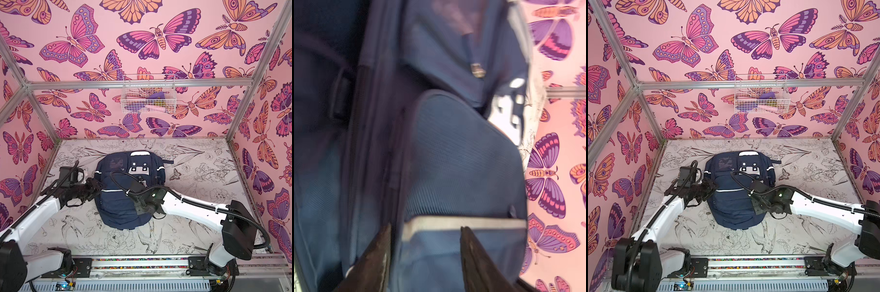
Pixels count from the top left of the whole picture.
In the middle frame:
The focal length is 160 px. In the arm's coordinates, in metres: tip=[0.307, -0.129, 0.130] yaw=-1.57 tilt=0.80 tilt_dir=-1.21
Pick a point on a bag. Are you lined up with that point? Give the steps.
Bag: at (454, 164)
Going straight down, the gripper lands at: (406, 222)
Gap right in the image ≈ 0.056 m
Gap up in the image ≈ 0.023 m
Image right, in the arm's axes = (cos(yaw), sin(yaw)) = (cos(-1.57), sin(-1.57)) = (0.001, -1.000)
Image up, in the arm's axes = (-sin(yaw), cos(yaw)) = (1.000, 0.001)
Move = gap right · image right + gap up · image up = 0.056 · (0.001, -1.000) + 0.023 · (1.000, 0.001) = (0.023, -0.056) m
Target = tip + move = (0.307, -0.129) + (0.023, -0.056) = (0.330, -0.185) m
Distance to move = √(0.023² + (-0.056)²) = 0.061 m
Lined up (within 0.02 m)? 0.061 ≥ 0.02, so no
